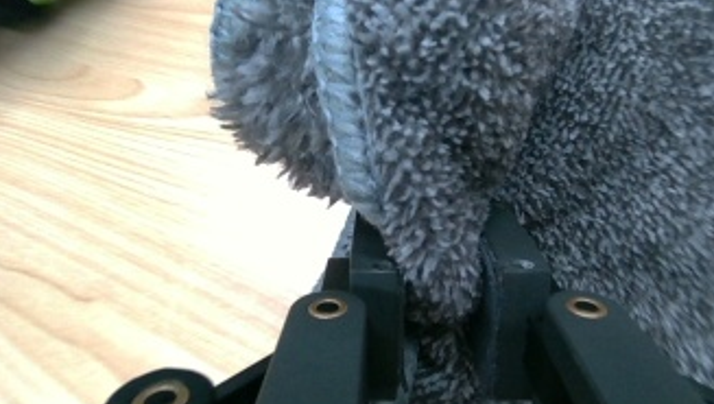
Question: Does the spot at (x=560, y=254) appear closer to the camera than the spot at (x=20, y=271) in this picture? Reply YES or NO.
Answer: YES.

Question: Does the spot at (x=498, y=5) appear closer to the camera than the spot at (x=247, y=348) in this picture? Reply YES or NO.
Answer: YES.

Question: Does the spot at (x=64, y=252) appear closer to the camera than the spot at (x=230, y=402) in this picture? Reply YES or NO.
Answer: NO.

